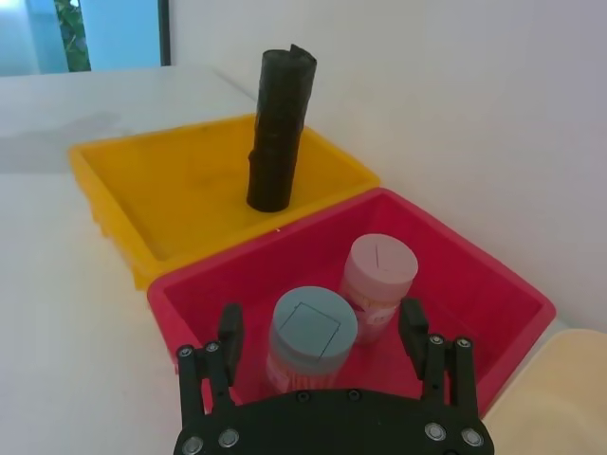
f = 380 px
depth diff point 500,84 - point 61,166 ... -64 mm
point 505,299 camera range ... 299 mm
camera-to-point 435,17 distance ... 378 mm
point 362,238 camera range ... 280 mm
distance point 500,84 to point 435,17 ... 97 mm
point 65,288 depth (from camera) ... 300 mm
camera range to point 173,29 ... 779 mm
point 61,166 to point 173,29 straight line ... 499 mm
